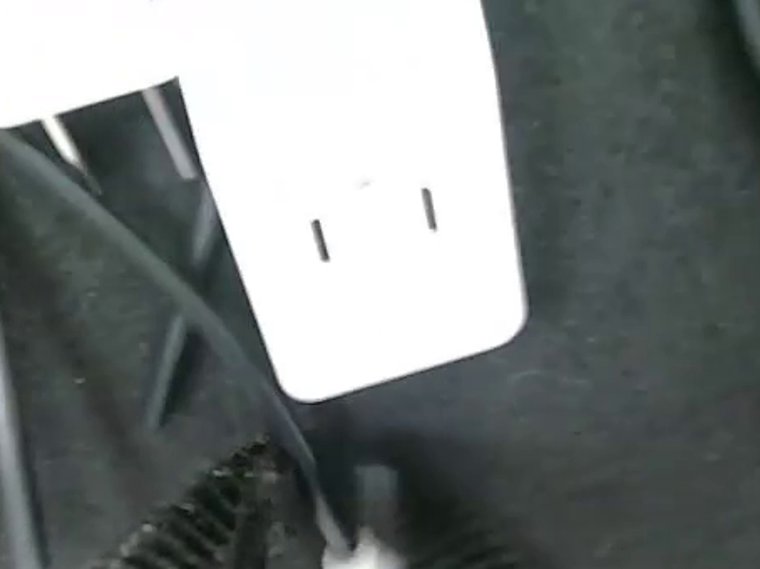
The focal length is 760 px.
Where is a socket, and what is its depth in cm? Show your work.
Pixel: (354, 213)
Edge pixels: (212, 189), (502, 118)
Span in the image = sqrt((502 - 212)**2 + (189 - 118)**2) = 299 px
Actual span ~ 3.2 cm
Distance from the camera = focal length * actual span / span in the image = 760 * 3.2 / 299 = 8.1 cm
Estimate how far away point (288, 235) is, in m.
0.08
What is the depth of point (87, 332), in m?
0.11
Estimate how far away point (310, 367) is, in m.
0.09
